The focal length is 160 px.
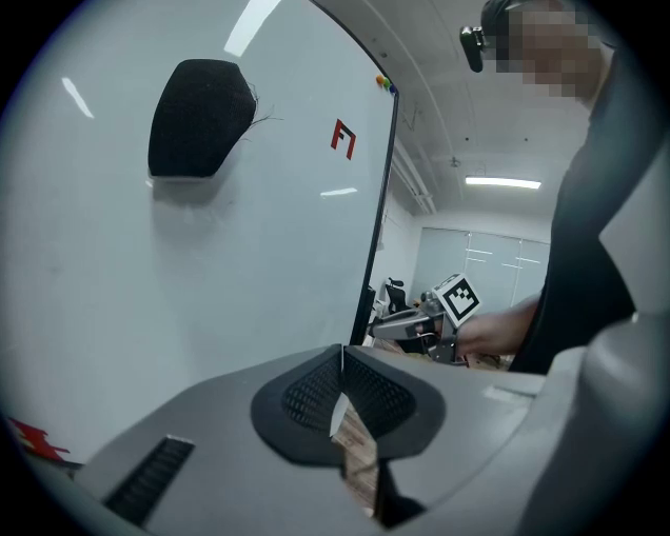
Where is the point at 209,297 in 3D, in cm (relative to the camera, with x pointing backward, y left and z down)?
(-13.6, 12.8, 3.0)

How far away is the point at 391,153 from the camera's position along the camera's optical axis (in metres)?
0.324

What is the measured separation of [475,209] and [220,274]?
418.3 cm

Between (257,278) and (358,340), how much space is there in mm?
275

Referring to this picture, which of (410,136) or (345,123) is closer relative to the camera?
(345,123)

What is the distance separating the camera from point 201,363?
5.25 inches

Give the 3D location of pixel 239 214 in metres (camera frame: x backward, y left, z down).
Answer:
(-0.144, 0.098, -0.055)

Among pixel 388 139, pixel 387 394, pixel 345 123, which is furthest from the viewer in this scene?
pixel 388 139

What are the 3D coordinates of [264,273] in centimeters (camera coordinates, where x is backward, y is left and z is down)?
(-17.8, 8.2, 0.6)

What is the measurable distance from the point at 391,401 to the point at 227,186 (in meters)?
0.207

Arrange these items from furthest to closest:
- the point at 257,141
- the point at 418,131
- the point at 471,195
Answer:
the point at 471,195
the point at 418,131
the point at 257,141

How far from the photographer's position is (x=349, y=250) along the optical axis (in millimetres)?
279

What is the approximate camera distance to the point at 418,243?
346.3cm

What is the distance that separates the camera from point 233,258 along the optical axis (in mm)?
149

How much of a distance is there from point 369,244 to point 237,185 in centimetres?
25.4

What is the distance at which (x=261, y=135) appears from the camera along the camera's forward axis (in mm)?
136

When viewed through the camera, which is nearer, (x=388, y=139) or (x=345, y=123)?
(x=345, y=123)

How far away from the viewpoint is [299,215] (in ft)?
0.641

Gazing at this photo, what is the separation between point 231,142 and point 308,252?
0.503ft

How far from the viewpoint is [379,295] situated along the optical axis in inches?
118.48

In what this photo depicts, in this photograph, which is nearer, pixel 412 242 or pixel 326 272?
pixel 326 272

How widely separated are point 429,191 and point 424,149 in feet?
3.779

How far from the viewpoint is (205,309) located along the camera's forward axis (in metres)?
0.135
